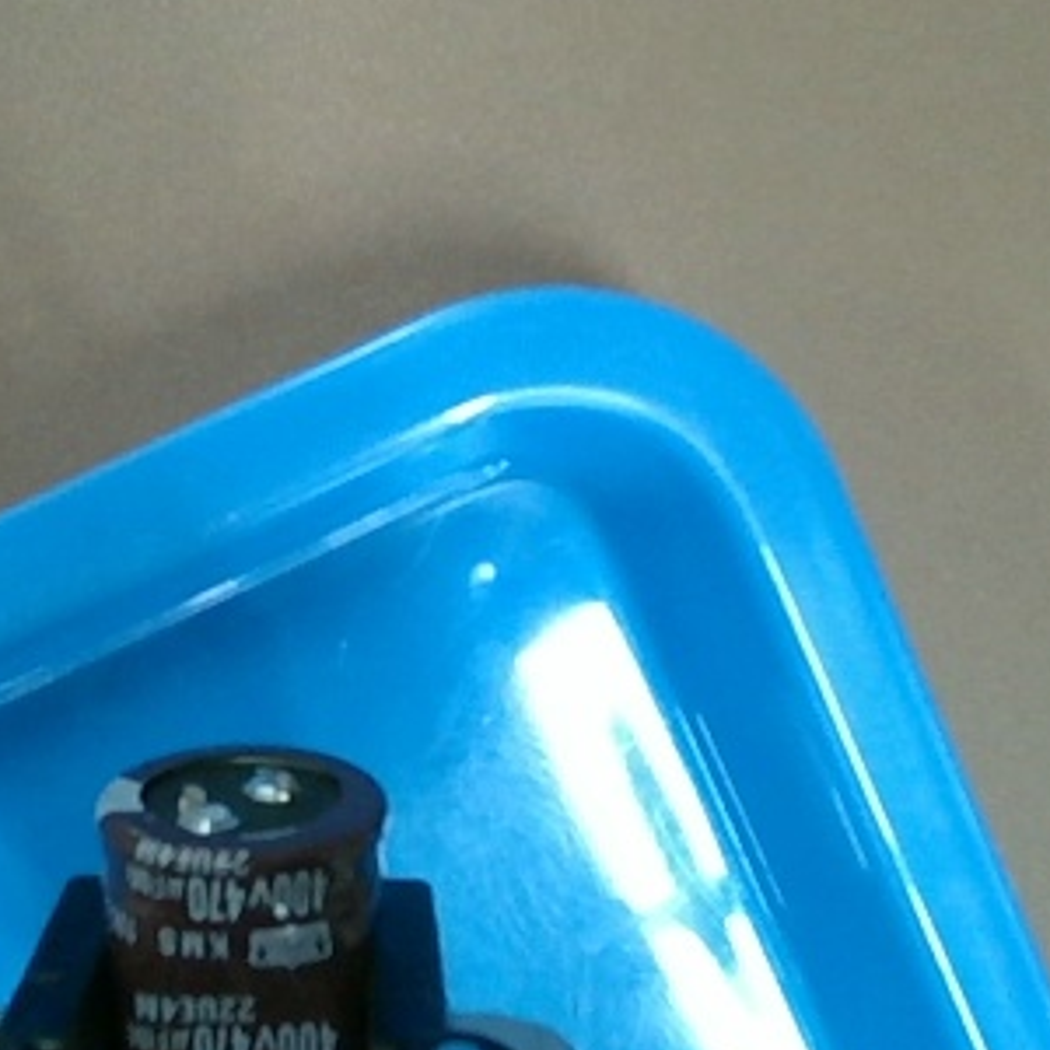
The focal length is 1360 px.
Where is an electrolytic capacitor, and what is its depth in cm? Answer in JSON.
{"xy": [243, 848], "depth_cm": 12.6}
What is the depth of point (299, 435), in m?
0.150
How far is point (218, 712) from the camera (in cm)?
18.2
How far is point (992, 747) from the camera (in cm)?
19.1
